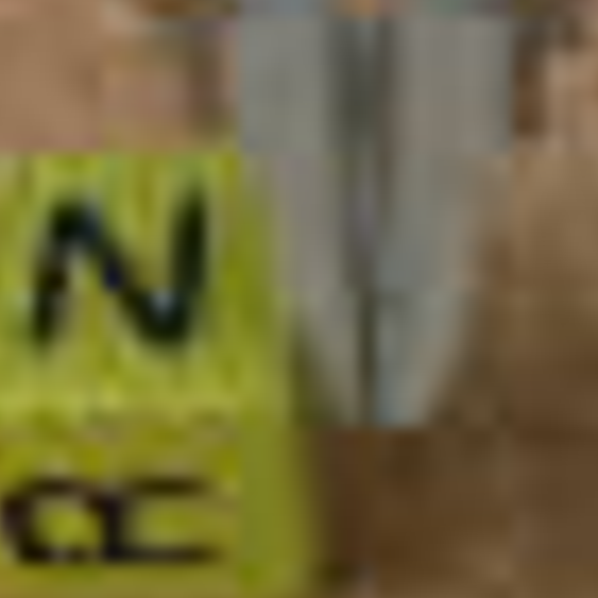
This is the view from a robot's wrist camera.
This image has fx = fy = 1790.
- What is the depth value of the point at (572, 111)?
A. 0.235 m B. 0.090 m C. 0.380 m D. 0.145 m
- A
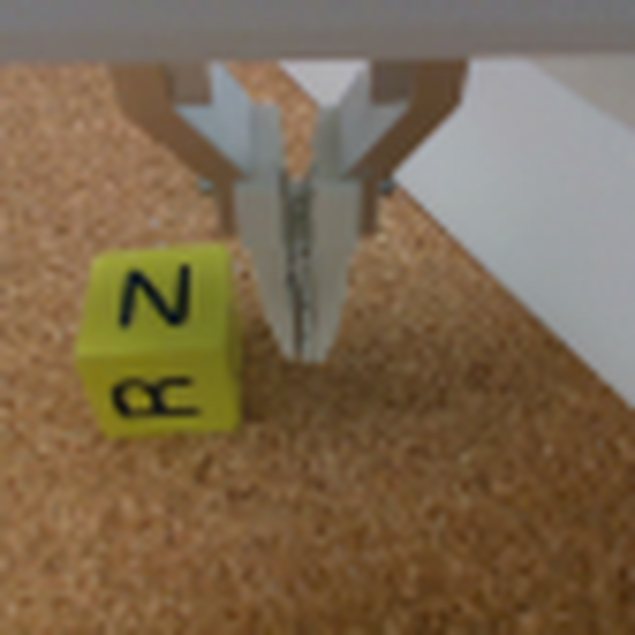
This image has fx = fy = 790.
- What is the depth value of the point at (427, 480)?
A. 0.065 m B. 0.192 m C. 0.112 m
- B
